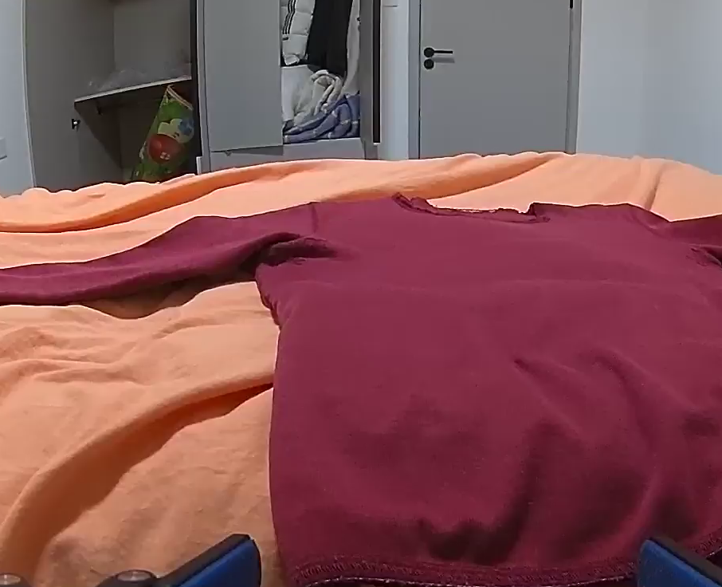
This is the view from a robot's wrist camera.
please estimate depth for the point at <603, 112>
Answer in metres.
2.9 m
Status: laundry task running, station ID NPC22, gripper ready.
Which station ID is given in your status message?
NPC22
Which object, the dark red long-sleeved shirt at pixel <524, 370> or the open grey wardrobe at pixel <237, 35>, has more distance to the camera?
the open grey wardrobe
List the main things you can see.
Shirt, bed cover, wardrobe, door, folded bedding, hanging clothes
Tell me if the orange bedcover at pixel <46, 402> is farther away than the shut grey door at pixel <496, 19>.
no
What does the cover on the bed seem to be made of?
It seems to be made of a soft woven fabric, perhaps cotton.
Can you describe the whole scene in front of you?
A dark red long-sleeved top is spread out on a bed with a wrinkled orange cover. Behind the bed is an open grey wardrobe holding clothes and bedding, with a closed grey door to its right. Two blue tips, probably parts of your gripper, show at the bottom edge.
